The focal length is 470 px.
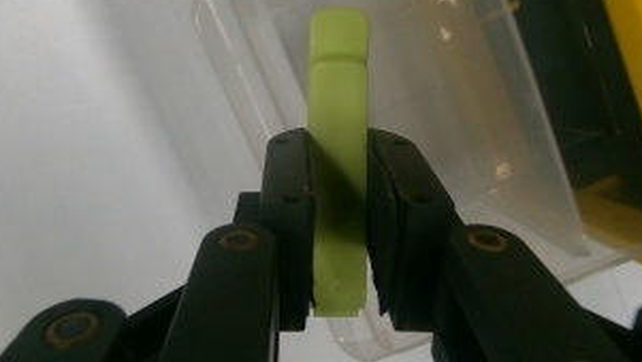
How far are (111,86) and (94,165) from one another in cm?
4.0

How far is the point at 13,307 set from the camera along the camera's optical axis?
23.1 centimetres

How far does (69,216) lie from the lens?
225mm

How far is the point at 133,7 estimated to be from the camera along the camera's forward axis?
0.209 metres

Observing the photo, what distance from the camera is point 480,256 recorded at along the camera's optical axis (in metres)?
0.069

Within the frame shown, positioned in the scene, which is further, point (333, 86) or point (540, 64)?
point (540, 64)

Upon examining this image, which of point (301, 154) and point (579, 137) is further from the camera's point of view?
point (579, 137)

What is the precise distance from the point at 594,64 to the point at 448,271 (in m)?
0.185

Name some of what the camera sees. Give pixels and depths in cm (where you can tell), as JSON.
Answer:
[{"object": "clear plastic drawer", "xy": [446, 103]}, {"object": "pale green strip", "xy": [338, 167], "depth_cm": 9.5}]

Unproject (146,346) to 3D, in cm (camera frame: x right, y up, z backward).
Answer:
(-2.5, -2.4, -6.6)

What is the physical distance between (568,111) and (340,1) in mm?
118

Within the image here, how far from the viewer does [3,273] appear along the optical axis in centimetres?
22.7

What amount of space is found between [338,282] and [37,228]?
192 millimetres

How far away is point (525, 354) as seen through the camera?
0.172 feet

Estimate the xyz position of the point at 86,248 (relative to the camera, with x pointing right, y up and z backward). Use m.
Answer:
(-0.118, -0.034, -0.229)

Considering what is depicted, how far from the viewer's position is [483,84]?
0.672 feet

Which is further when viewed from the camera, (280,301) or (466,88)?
(466,88)

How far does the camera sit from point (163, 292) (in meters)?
0.239
